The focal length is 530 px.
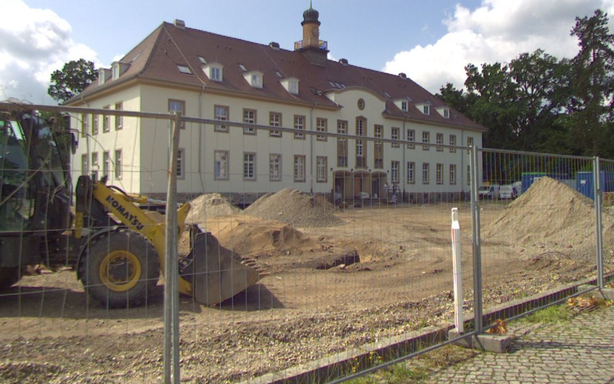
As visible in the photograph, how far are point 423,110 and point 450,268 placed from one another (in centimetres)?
5622

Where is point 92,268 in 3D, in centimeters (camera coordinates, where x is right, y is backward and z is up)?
(-271, -658, -92)

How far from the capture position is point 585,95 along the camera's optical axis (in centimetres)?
6963

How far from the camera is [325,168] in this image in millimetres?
52787

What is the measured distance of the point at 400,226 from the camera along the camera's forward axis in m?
26.5

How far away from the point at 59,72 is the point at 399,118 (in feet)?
154

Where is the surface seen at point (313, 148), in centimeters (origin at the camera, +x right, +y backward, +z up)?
(60, -5143, 415)

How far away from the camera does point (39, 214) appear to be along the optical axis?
6.65m

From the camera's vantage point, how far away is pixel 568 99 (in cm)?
7911

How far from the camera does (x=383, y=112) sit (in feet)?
192

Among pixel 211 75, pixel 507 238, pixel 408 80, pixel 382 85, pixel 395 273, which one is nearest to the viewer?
pixel 395 273

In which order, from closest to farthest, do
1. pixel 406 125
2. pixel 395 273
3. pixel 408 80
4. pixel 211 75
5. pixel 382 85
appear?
pixel 395 273, pixel 211 75, pixel 406 125, pixel 382 85, pixel 408 80

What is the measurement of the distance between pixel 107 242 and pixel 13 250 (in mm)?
1190

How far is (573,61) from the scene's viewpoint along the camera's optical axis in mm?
71010

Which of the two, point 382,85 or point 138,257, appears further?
point 382,85

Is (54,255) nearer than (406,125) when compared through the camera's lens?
Yes

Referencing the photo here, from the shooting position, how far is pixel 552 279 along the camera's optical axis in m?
8.76

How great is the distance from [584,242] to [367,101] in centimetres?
4280

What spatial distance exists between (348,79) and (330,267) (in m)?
51.4

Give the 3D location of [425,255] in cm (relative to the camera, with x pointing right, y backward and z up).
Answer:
(318, -1428, -164)

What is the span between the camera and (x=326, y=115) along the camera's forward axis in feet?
173

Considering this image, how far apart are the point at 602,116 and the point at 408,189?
2640 centimetres
